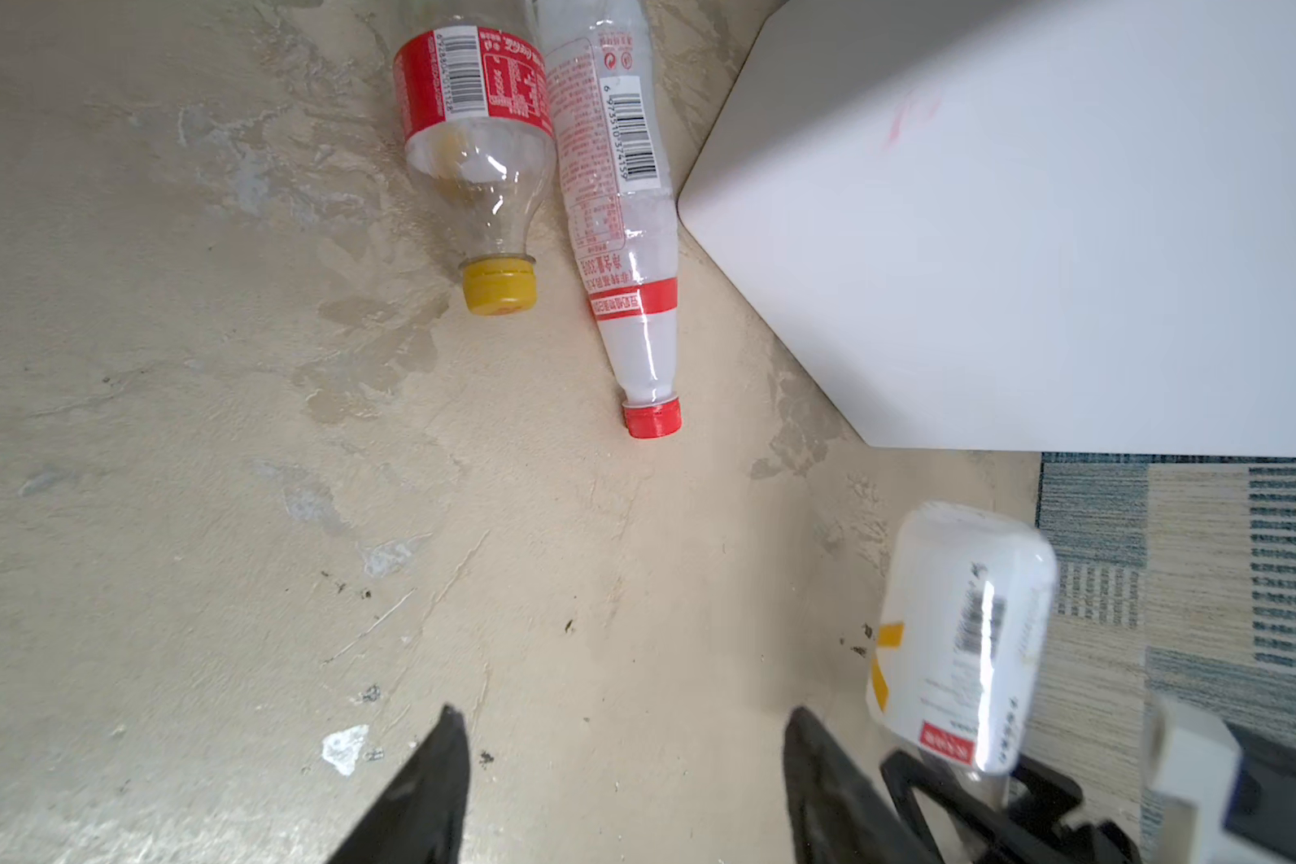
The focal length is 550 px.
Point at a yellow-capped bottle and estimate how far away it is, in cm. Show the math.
Location: (475, 144)
Endpoints: (404, 138), (550, 119)
Span in pixels = sqrt((550 - 404)^2 + (138 - 119)^2) = 147 px
True span: about 5.6 cm
Distance from the camera = focal length * true span / span in pixels = 550 * 5.6 / 147 = 21.0 cm
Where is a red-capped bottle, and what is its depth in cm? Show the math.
Location: (620, 204)
Endpoints: (565, 207), (673, 191)
Span in pixels = sqrt((673 - 565)^2 + (207 - 191)^2) = 109 px
True span: about 5.1 cm
Distance from the camera = focal length * true span / span in pixels = 550 * 5.1 / 109 = 25.7 cm
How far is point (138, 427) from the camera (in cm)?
18.3
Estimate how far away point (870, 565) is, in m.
0.444
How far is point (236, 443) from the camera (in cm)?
19.9
